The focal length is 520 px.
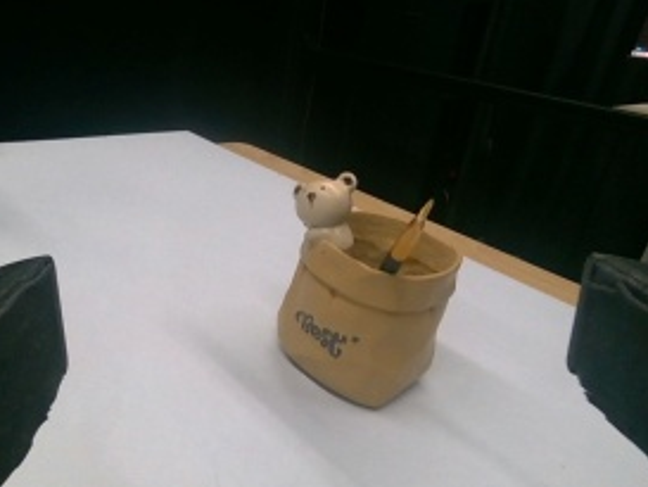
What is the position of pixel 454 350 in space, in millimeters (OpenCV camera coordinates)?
(80, 66, 331)

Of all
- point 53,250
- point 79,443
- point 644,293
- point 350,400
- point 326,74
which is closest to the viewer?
point 644,293

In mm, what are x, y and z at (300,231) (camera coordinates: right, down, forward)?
(-22, -11, 461)

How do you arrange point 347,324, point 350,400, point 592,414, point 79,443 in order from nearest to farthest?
1. point 79,443
2. point 347,324
3. point 350,400
4. point 592,414

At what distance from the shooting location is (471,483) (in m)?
0.235

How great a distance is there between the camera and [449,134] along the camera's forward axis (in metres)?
1.704

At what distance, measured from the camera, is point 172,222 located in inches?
16.89

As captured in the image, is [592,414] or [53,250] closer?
[592,414]

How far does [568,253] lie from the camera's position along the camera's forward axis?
6.262 ft

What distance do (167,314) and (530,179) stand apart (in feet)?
5.892

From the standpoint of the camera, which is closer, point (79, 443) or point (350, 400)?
point (79, 443)

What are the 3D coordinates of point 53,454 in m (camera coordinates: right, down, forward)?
(-0.110, 0.086, 0.200)

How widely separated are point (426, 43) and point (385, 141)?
32.2cm

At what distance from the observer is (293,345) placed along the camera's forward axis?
27.6 centimetres

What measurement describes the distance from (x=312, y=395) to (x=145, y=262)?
0.165m

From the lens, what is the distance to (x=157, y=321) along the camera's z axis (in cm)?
29.7

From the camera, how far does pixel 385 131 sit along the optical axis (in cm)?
173.4

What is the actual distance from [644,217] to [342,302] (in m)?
1.830

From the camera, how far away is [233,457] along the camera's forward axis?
8.65 inches

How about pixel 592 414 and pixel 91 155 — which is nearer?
pixel 592 414

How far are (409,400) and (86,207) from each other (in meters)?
0.309

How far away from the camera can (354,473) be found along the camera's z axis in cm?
22.6

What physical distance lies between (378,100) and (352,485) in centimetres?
160.0
